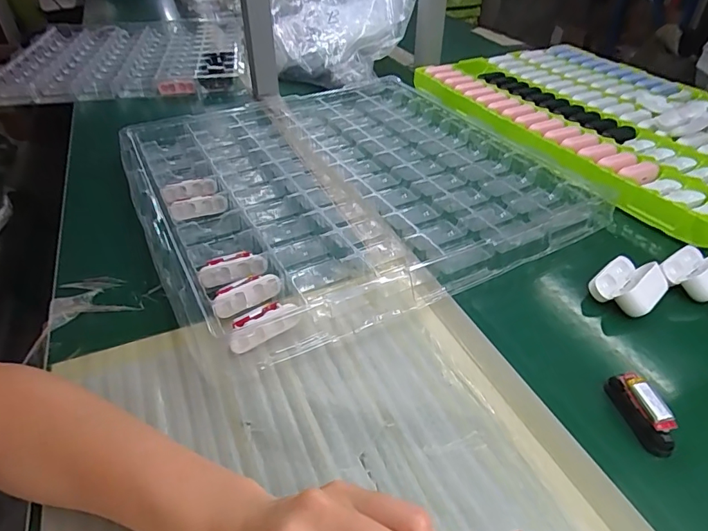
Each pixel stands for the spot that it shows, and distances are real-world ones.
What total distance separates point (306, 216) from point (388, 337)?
0.590 ft

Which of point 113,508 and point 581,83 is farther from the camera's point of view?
point 581,83

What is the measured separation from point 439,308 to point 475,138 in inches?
13.70

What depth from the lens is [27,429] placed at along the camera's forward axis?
10.52 inches

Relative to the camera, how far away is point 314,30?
908mm

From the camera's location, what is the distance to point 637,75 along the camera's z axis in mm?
853

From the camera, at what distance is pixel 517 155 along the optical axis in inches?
23.40

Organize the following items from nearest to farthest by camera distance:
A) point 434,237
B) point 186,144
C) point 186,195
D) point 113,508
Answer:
point 113,508
point 434,237
point 186,195
point 186,144

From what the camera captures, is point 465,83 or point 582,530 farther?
point 465,83

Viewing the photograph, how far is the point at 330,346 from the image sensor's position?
378mm

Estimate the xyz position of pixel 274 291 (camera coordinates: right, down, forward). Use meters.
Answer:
(-0.072, 0.024, 0.419)

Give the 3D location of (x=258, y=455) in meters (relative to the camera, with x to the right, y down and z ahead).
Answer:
(-0.064, 0.127, 0.309)

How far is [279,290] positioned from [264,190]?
190 mm

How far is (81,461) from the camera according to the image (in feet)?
0.844

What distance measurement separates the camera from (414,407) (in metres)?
0.334

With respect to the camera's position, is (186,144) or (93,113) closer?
(186,144)

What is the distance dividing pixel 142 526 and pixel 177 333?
0.567 ft

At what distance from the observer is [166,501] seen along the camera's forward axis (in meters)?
0.242

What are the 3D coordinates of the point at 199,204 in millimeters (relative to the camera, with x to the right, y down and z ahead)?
(-177, -70, 530)

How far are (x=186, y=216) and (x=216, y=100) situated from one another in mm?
418

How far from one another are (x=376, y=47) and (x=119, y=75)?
0.478m

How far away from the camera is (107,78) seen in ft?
2.830

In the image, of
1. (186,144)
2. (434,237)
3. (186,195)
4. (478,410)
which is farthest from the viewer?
(186,144)
